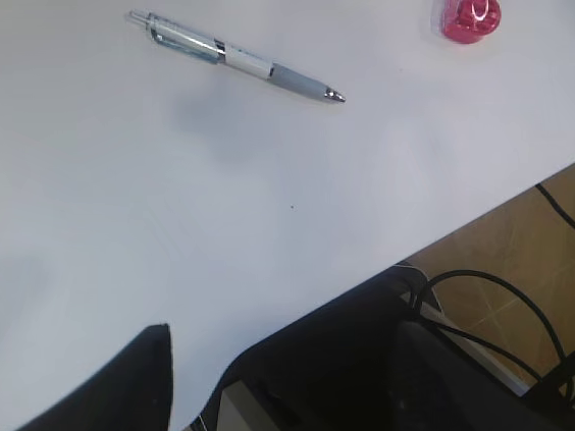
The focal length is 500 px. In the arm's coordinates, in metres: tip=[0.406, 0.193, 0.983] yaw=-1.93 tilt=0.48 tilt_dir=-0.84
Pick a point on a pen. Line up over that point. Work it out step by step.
Pen: at (169, 35)
Going straight down, the gripper lands at: (204, 293)
Offset right in the image ≈ -0.025 m
Offset up in the image ≈ 0.165 m
Image right, in the arm's axes = (cos(yaw), sin(yaw)) = (cos(-1.93), sin(-1.93)) = (-0.352, -0.936)
Image up, in the arm's axes = (-sin(yaw), cos(yaw)) = (0.936, -0.352)
Move = offset right × image right + offset up × image up = -0.025 × (-0.352, -0.936) + 0.165 × (0.936, -0.352) = (0.163, -0.035) m
New position = tip + move = (0.406, 0.193) + (0.163, -0.035) = (0.569, 0.158) m
Length of the move = √(0.163² + (-0.035)²) = 0.167 m
Lined up before the move (within 0.02 m)? 0.167 ≥ 0.02, so no
